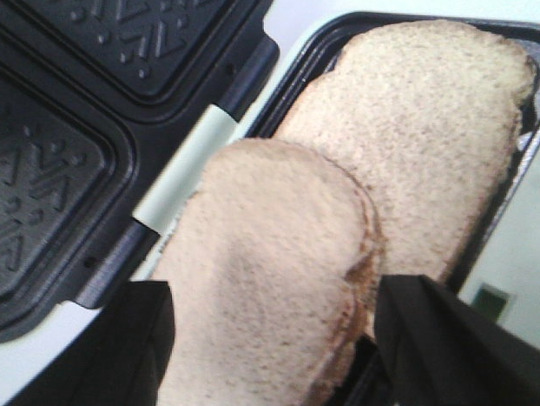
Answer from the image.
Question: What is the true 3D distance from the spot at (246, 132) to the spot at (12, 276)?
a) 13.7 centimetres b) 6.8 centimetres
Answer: a

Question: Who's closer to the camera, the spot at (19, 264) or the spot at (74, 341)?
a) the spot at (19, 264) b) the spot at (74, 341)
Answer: b

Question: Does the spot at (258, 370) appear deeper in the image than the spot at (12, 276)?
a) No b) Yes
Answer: a

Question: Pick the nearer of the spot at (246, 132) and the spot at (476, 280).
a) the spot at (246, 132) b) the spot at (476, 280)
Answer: b

